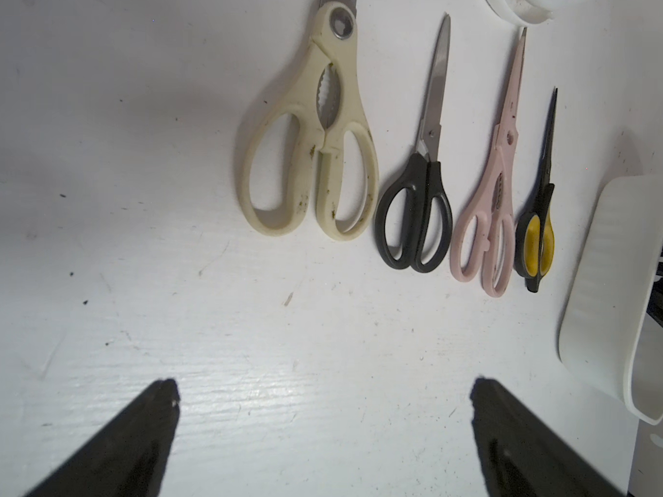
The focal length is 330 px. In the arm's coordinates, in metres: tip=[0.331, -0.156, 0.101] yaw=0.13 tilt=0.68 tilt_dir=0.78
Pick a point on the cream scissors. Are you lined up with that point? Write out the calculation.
Cream scissors: at (320, 150)
Where the gripper would land if lowered straight down: (235, 301)
Error right in the picture ≈ 0.045 m
Error up in the picture ≈ 0.074 m
Picture right, in the arm's axes = (cos(yaw), sin(yaw)) = (cos(0.13), sin(0.13)) = (0.992, 0.130)
Picture up, in the arm's axes = (-sin(yaw), cos(yaw)) = (-0.130, 0.992)
Move = error right · picture right + error up · picture up = 0.045 · (0.992, 0.130) + 0.074 · (-0.130, 0.992) = (0.035, 0.079) m
Goal = tip + move = (0.331, -0.156) + (0.035, 0.079) = (0.366, -0.077) m
Length of the move = √(0.035² + 0.079²) = 0.086 m
Lined up (within 0.02 m)? 0.086 ≥ 0.02, so no
